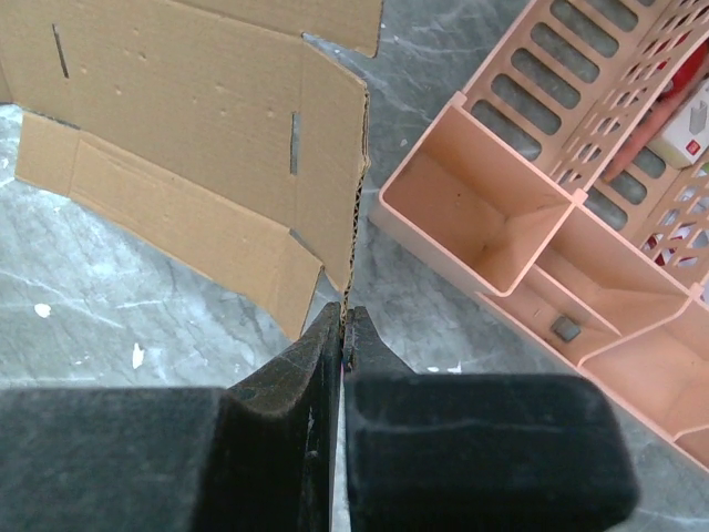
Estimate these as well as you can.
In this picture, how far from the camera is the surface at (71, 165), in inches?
It's 11.2 in away.
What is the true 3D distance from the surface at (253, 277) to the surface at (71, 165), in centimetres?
My estimate is 15.8 cm.
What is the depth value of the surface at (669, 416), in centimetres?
It's about 27.6 cm away.
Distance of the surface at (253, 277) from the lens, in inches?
Somewhere near 9.5 in.
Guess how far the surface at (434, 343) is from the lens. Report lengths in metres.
0.308 m or so.
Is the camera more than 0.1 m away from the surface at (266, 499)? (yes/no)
no
